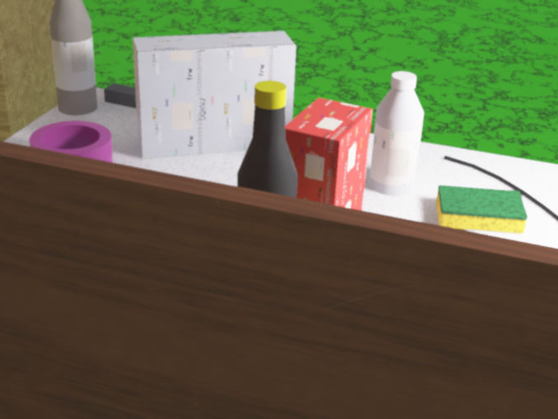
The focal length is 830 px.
Q: distance between the sponge near (x=481, y=209) and the box near (x=205, y=89)?
Options: 65.3 cm | 39.7 cm
39.7 cm
Which one's further back, the block near (x=120, y=95) or the surface at (x=184, y=69)?
Options: the block near (x=120, y=95) | the surface at (x=184, y=69)
the block near (x=120, y=95)
Tell me the distance between the camera and the sponge near (x=481, y=209).
Options: 13.3 cm | 51.5 cm | 101.3 cm | 26.2 cm
101.3 cm
What distance is there between the block near (x=120, y=95) and the surface at (x=378, y=189)?
Options: 22.8 cm | 92.9 cm | 46.0 cm | 187.6 cm
46.0 cm
Compare the depth of the surface at (x=130, y=411) and the surface at (x=247, y=88). Which is farther?
Options: the surface at (x=247, y=88) | the surface at (x=130, y=411)
the surface at (x=247, y=88)
Work out how far the box near (x=205, y=89) is from the camera's viewpoint.
Options: 112.5 cm | 226.6 cm
112.5 cm
How far would I have to move to get from the bottle near (x=396, y=138) to the surface at (x=90, y=48) in a straight line?
Options: 486.0 cm | 49.5 cm | 106.0 cm | 227.0 cm
49.5 cm
